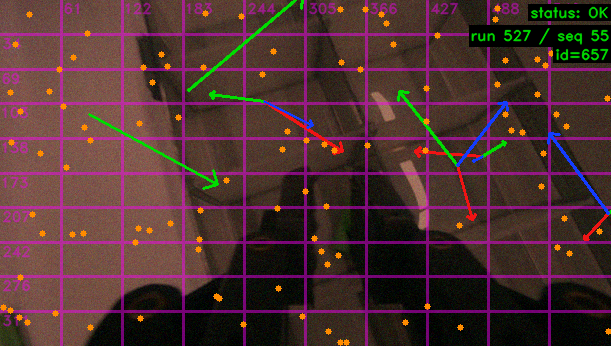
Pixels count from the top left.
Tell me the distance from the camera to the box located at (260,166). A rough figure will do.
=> 108 millimeters
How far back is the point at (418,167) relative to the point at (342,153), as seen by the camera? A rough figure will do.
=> 23 millimeters
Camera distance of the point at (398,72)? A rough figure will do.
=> 161 millimeters
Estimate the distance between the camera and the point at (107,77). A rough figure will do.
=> 160 millimeters
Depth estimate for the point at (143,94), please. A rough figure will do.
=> 158 millimeters
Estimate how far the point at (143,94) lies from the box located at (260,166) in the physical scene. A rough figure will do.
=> 91 millimeters
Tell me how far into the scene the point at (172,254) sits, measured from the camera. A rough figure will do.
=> 139 millimeters
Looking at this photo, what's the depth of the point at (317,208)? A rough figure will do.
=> 143 millimeters
